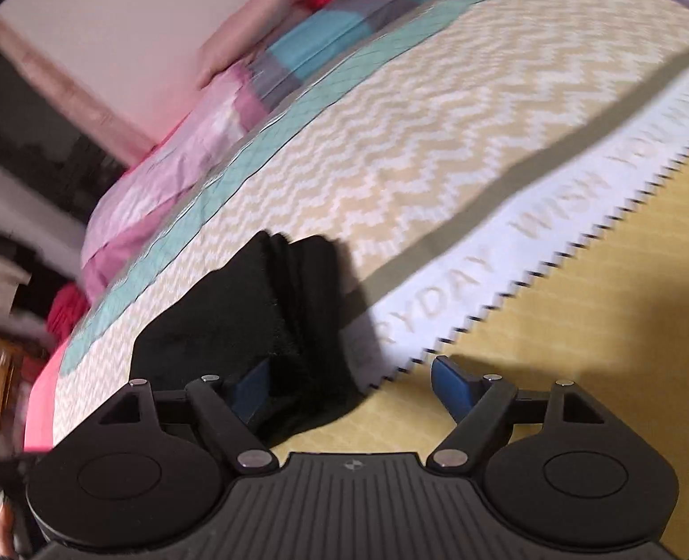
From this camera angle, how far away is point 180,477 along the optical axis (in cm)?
4.7

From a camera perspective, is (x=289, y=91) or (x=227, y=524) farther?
(x=289, y=91)

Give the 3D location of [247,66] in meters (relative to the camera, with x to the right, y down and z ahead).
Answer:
(-0.352, -0.765, 0.971)

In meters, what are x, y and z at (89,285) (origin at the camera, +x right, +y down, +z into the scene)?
(-1.069, 0.020, 1.087)

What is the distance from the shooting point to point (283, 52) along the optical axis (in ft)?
2.848

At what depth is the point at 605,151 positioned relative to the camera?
6.56 inches

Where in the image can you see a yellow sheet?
[589,302]

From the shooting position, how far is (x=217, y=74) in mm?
980

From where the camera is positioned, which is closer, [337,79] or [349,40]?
[337,79]

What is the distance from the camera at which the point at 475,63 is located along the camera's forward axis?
28.6 cm

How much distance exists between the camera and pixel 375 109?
1.124 feet

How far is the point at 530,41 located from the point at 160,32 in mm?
1496

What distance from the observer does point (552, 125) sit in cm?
20.3

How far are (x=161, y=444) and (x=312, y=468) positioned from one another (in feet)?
0.107

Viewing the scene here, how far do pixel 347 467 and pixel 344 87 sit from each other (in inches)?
18.37

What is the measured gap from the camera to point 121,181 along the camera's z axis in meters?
1.234

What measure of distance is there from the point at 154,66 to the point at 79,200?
117.3 centimetres

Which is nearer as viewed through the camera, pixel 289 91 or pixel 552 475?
pixel 552 475
